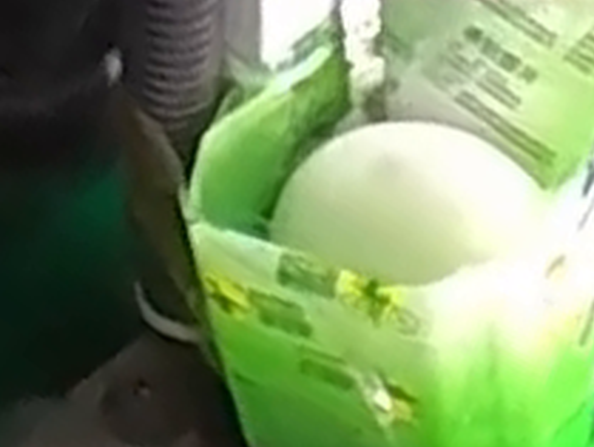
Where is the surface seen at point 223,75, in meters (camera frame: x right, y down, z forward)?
(-0.015, -0.029, 0.330)

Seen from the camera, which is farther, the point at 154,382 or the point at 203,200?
the point at 154,382

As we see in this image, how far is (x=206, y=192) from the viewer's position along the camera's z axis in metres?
0.333

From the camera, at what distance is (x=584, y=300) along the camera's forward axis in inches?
12.61

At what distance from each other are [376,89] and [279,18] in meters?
0.032

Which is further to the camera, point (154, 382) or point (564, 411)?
point (154, 382)

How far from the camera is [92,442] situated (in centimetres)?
41.6

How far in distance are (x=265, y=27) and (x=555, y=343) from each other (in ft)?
0.267

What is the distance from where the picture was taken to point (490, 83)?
0.340 metres

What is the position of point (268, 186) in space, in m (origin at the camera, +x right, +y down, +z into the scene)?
(-0.006, -0.008, 0.356)

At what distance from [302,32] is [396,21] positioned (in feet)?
0.064

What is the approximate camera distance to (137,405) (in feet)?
1.379

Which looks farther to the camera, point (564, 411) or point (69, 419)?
point (69, 419)

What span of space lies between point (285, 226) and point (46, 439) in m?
0.101

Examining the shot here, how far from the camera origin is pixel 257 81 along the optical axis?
334 mm

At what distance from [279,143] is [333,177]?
1.6 cm

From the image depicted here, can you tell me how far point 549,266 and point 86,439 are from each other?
0.155 metres

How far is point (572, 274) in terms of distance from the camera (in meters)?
0.313

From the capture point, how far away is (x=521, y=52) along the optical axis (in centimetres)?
33.5

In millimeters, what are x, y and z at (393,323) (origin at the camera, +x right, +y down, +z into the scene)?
(17, 18, 301)

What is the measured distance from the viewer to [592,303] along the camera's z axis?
0.324 metres
